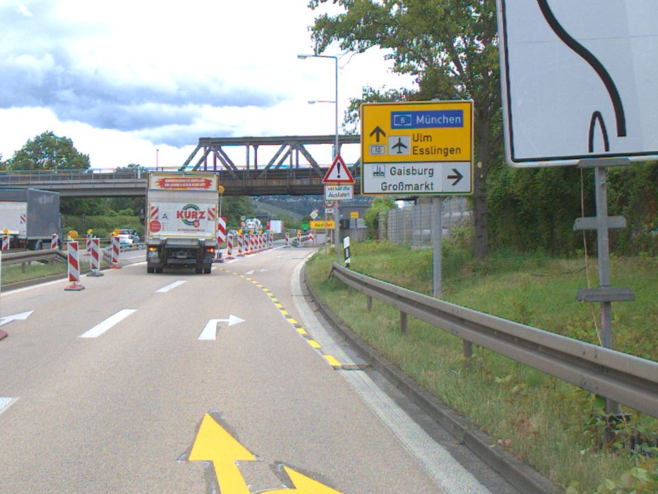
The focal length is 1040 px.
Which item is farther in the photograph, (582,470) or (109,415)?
(109,415)

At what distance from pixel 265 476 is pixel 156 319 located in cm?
1245

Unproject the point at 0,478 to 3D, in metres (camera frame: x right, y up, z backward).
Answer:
(-2.13, -1.43, -6.62)

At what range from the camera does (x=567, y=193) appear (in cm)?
3233

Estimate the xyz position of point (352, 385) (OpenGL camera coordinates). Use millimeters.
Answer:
(250, -1417, -11292)

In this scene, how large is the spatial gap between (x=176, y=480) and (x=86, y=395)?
3628 millimetres

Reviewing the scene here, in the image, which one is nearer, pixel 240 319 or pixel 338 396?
pixel 338 396

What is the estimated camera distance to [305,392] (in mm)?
10661

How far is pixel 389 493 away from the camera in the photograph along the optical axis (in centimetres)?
657

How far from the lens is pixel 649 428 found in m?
6.75

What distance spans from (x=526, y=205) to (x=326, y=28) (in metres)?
10.5

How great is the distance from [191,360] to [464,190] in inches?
463

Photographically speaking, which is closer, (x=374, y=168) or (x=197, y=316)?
(x=197, y=316)

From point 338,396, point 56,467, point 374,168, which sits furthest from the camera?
point 374,168

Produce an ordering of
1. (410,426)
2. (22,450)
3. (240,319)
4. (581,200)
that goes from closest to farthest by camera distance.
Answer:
(22,450) → (410,426) → (240,319) → (581,200)

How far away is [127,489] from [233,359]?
698 cm

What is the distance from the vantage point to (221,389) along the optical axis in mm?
10747

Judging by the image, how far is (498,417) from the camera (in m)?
8.26

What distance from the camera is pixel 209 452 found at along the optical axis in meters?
7.64

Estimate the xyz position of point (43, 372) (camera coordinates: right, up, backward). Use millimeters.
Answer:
(-3254, -1363, -11667)

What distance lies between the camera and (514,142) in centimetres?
722

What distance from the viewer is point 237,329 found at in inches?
686

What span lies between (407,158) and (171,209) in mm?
14336
